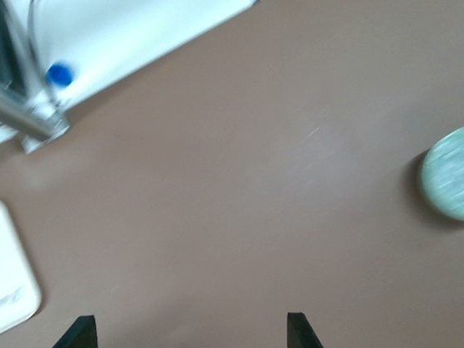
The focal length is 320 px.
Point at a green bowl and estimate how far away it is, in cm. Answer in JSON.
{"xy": [451, 165], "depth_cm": 49.2}
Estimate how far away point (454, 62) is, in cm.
53.4
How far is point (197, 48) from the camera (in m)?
0.579
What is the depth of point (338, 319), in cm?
50.8
